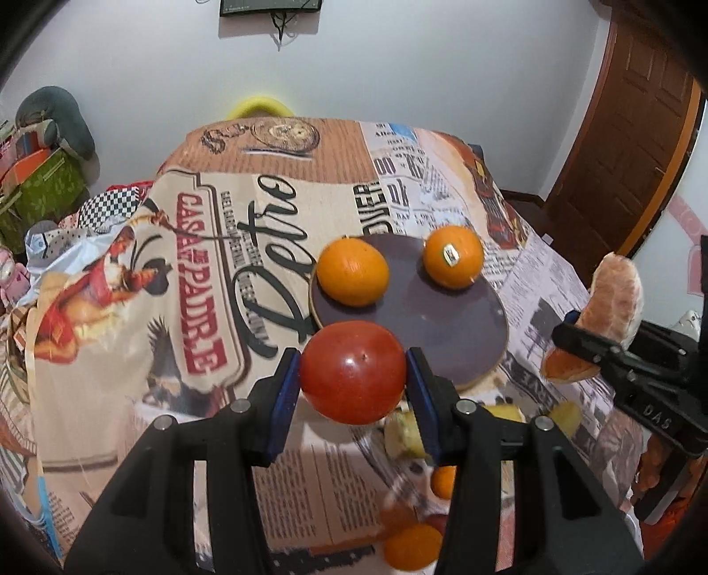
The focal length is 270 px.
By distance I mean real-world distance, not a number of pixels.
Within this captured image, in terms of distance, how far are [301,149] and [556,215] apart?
2110 millimetres

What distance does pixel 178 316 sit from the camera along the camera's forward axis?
201mm

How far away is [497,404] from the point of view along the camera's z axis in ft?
0.652

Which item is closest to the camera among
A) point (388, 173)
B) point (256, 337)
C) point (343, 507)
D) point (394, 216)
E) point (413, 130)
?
point (343, 507)

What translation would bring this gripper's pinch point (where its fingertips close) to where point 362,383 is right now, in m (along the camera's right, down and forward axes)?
(0.003, 0.002, -0.033)

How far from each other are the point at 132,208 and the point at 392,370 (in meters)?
0.748

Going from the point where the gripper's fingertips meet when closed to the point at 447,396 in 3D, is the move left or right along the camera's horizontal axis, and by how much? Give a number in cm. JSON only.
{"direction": "right", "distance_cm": 3.2}

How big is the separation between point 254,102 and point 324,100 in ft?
1.033

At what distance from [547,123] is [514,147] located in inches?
14.27

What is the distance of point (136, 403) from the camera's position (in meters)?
0.141

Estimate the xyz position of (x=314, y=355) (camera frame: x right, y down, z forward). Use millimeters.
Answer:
(-16, 28, 106)

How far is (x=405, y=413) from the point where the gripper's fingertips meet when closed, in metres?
0.074

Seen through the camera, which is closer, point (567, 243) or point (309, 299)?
point (309, 299)

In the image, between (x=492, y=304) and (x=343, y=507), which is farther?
(x=492, y=304)

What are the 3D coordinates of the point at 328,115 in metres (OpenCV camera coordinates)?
(-0.123, -0.789, 1.083)

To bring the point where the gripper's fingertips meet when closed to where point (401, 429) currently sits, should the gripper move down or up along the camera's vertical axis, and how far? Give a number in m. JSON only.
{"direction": "down", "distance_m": 0.059}

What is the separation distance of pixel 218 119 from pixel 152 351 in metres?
1.188

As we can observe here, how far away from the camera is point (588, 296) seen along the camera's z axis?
0.333 meters

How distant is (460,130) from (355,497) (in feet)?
5.379

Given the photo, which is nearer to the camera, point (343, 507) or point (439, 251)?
point (343, 507)

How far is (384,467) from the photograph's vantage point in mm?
159

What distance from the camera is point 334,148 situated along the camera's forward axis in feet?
1.471

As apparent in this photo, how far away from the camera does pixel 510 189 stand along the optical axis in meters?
1.715

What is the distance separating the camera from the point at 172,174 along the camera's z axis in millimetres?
299

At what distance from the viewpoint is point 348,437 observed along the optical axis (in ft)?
0.567

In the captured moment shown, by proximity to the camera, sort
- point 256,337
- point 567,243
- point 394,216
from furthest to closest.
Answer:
1. point 567,243
2. point 394,216
3. point 256,337

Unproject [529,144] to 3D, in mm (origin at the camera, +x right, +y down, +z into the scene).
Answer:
(1214, -978, 1413)
